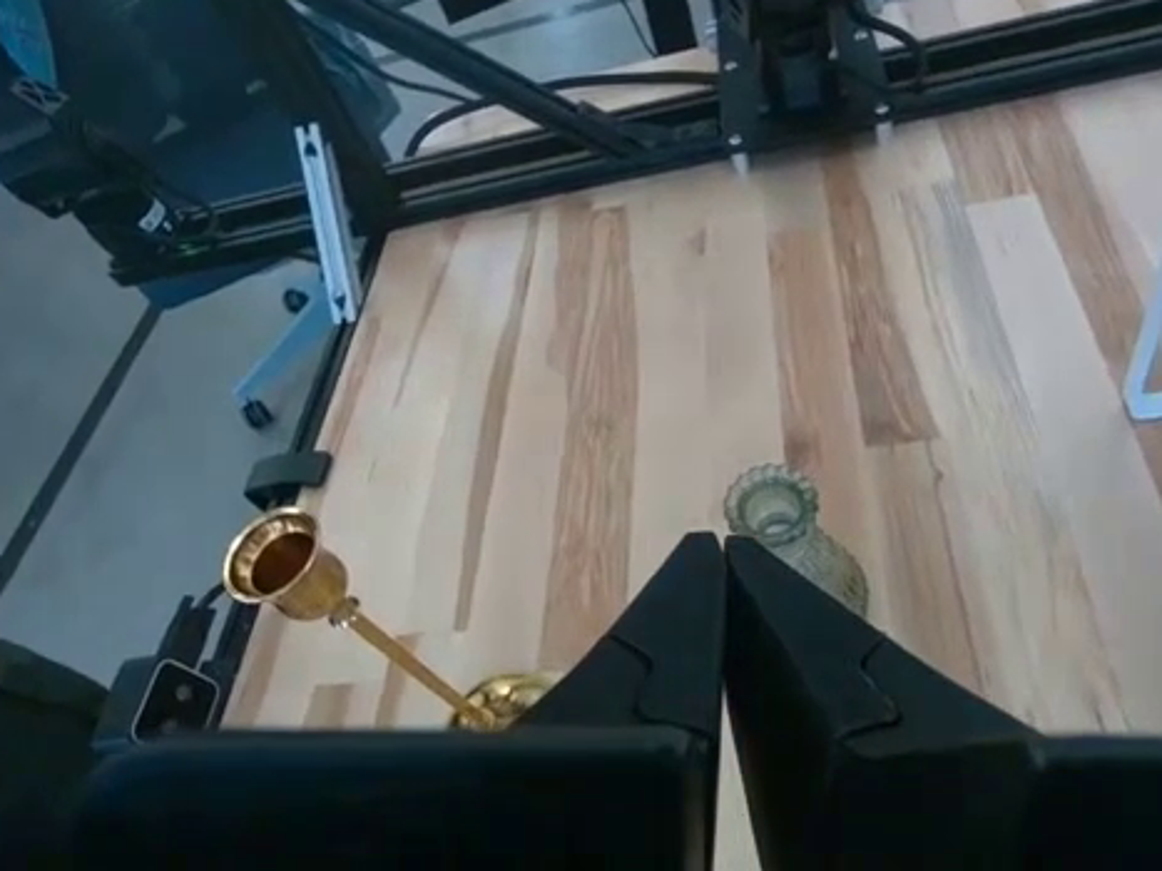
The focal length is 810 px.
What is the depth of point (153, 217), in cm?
73.0
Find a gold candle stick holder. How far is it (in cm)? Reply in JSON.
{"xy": [282, 566], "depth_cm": 25.6}
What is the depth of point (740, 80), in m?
0.633
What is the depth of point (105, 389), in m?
2.102
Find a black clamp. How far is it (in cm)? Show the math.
Position in the image: (292, 471)
Edges: (243, 493), (330, 456)
Size in pixels = √((330 − 243)² + (493 − 456)²) = 95 px
Physical size ≈ 6.5 cm
Depth = focal length × physical size ÷ size in pixels = 810 × 6.5 ÷ 95 = 55.4 cm
